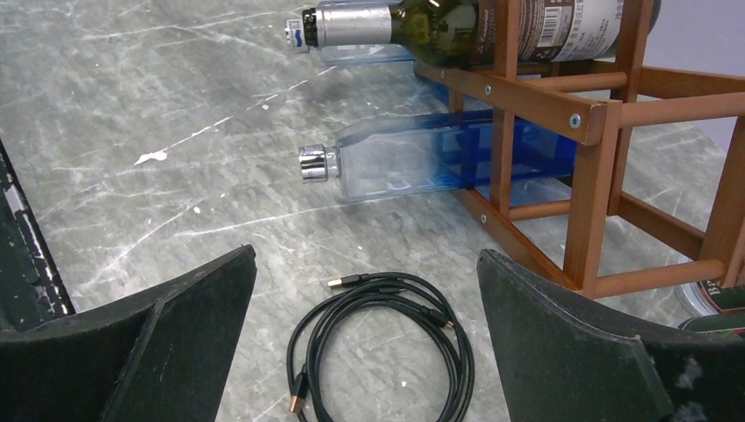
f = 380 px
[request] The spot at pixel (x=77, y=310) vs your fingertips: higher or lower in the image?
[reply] Lower.
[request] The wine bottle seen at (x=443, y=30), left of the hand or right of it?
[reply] right
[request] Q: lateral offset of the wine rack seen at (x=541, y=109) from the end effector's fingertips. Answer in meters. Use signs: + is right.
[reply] +0.100
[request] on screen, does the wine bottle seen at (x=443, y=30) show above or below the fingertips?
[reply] Above.
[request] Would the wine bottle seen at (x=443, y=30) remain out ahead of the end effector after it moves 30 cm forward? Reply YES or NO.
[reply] NO.
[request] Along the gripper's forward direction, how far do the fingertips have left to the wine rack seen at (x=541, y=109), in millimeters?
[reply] 106
